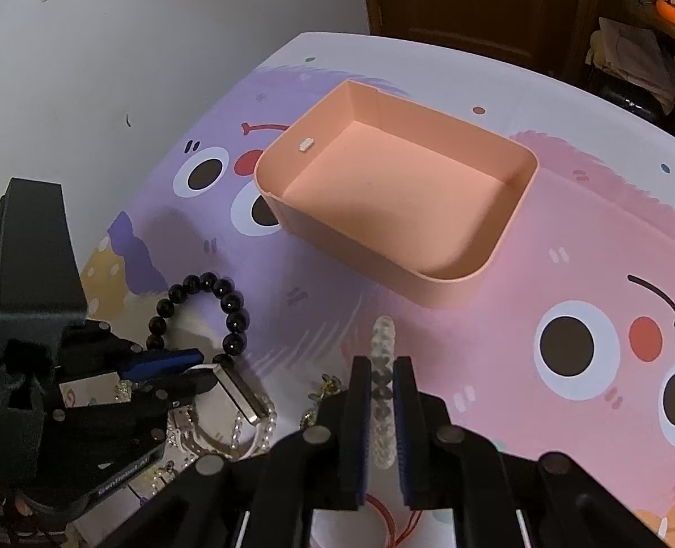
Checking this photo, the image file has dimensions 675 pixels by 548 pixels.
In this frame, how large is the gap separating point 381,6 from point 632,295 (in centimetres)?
153.4

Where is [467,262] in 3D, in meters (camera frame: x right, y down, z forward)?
(0.088, -0.008, 0.223)

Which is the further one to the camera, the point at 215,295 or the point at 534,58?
the point at 534,58

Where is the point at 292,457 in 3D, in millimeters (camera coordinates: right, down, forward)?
(-11, 42, 72)

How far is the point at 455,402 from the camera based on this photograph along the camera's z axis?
0.618ft

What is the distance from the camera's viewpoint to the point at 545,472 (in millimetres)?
56

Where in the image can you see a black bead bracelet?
(235, 320)

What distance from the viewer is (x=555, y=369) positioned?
18.1cm

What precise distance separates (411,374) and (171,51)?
926 millimetres

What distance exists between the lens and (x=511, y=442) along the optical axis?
0.169 metres

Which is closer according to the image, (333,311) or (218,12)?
(333,311)

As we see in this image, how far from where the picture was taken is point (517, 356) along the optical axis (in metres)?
0.191

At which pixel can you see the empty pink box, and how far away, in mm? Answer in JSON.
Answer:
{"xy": [368, 260], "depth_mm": 208}

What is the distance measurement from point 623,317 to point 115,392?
400mm

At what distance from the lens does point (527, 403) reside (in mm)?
177

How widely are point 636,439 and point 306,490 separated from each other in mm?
225

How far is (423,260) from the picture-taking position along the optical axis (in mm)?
231

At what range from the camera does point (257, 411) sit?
20.4 cm

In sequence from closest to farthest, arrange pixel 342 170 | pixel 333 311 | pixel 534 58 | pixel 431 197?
pixel 333 311 < pixel 431 197 < pixel 342 170 < pixel 534 58
